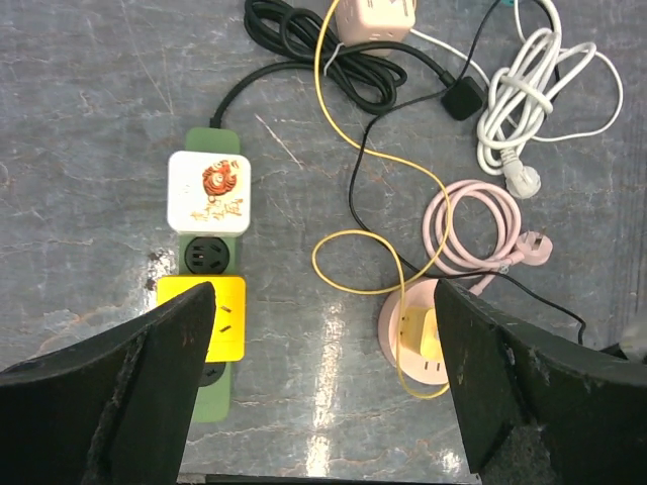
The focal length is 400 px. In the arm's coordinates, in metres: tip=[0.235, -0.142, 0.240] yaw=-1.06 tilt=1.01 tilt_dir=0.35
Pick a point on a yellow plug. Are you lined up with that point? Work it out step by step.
Yellow plug: pixel (419, 335)
Spot straight below the gripper: (266, 290)
Offset right in the image ≈ 0.121 m
Offset up in the image ≈ -0.038 m
Image right, in the arm's axes = (cos(yaw), sin(yaw)) = (cos(-1.06), sin(-1.06)) = (0.489, -0.872)
Image up, in the arm's axes = (-sin(yaw), cos(yaw)) = (0.872, 0.489)
Move = offset right · image right + offset up · image up = 0.121 · (0.489, -0.872) + (-0.038) · (0.872, 0.489) = (0.026, -0.124) m
Target = tip + move = (0.235, -0.142) + (0.026, -0.124) = (0.261, -0.266) m
Distance to move = √(0.026² + (-0.124)²) = 0.127 m
Lined up (within 0.02 m)? 0.127 ≥ 0.02, so no
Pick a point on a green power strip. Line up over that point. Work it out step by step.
Green power strip: pixel (214, 398)
Spot straight below the gripper: (266, 290)
Offset right in the image ≈ -0.045 m
Offset up in the image ≈ -0.088 m
Image right, in the arm's axes = (cos(yaw), sin(yaw)) = (cos(-1.06), sin(-1.06)) = (0.489, -0.872)
Image up, in the arm's axes = (-sin(yaw), cos(yaw)) = (0.872, 0.489)
Move = offset right · image right + offset up · image up = -0.045 · (0.489, -0.872) + (-0.088) · (0.872, 0.489) = (-0.099, -0.004) m
Target = tip + move = (0.235, -0.142) + (-0.099, -0.004) = (0.136, -0.146) m
Distance to move = √((-0.099)² + (-0.004)²) = 0.099 m
Lined up before the move (within 0.02 m)? 0.099 ≥ 0.02, so no
